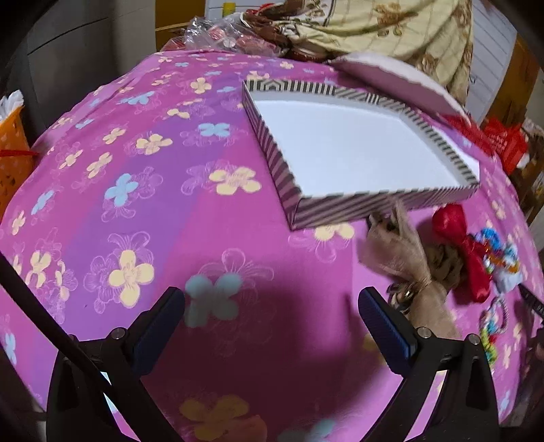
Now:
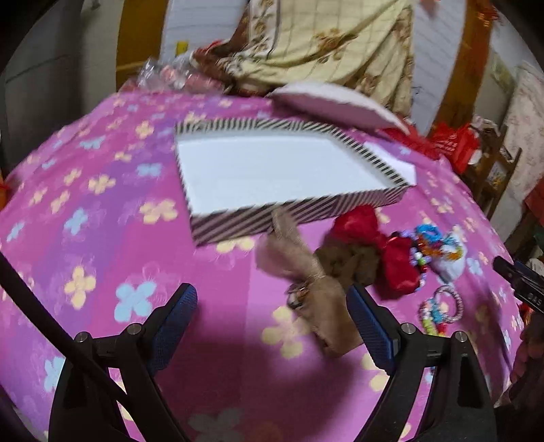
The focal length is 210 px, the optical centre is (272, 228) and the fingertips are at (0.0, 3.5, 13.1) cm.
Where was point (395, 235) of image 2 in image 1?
[471, 238]
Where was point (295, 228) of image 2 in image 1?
[407, 224]
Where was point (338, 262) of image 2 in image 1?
[434, 263]
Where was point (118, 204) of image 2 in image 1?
[178, 170]
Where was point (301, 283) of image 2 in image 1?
[404, 284]
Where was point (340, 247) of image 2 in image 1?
[436, 247]
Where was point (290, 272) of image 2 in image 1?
[398, 272]
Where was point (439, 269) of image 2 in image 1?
[498, 279]
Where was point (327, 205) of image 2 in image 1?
[422, 198]
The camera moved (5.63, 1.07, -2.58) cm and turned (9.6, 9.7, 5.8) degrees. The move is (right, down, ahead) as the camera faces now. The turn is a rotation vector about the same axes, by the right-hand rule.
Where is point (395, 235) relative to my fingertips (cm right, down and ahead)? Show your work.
Match in image 1: (471, 238)
Lens distortion: too large to triangulate
Depth by eye ≈ 22.3 cm
Right of the camera ≈ 15.0 cm
Down from the camera ≈ 0.8 cm
From the fingertips = (right, down, depth) − fingertips = (15.0, 0.8, 22.3) − (0.0, 3.5, 13.1) = (15.0, -2.7, 9.2) cm
Between the fingers? no
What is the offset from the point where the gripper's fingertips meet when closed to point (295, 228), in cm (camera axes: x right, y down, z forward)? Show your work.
Match in image 1: (407, 224)
Lens distortion: too large to triangulate
Depth by eye ≈ 16.0 cm
Right of the camera = (x − centre x) × depth / focal length = (295 − 272) × 16.0 / 210 = 1.8 cm
Down from the camera = (y − centre y) × depth / focal length = (228 − 228) × 16.0 / 210 = 0.0 cm
From the fingertips = (right, down, depth) − fingertips = (1.8, 0.0, 16.0) − (0.0, 3.5, 13.1) = (1.8, -3.5, 2.9) cm
Between the fingers? no
